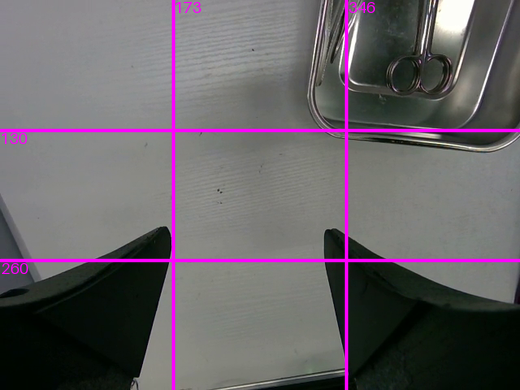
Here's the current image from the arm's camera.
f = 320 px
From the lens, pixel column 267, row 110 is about 10 inches away.
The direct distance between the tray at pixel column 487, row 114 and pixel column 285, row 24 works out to 7 inches.
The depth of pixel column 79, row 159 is 10 inches.
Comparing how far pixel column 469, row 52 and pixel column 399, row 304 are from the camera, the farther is pixel column 469, row 52.
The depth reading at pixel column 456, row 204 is 11 inches.
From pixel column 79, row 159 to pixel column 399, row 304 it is 11 inches.
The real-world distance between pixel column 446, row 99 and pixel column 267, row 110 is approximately 6 inches.
